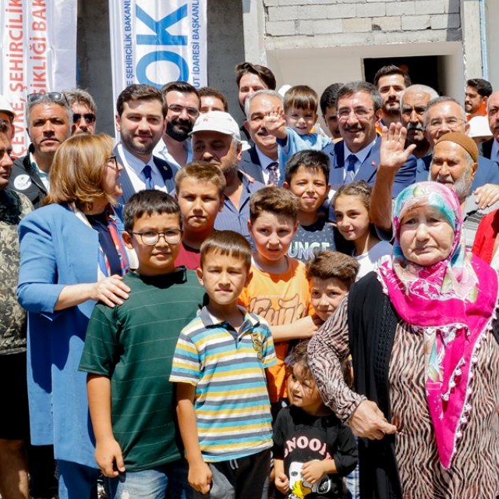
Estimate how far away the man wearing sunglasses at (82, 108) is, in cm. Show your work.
Opposite edges: (76, 88), (88, 133)
Physical span ≈ 29.9 cm
Apparent span = √((88 − 76)² + (133 − 88)²) = 47 px
Focal length ≈ 890 px
Distance from the camera = focal length × physical span ÷ apparent span = 890 × 29.9 ÷ 47 = 566.2 cm
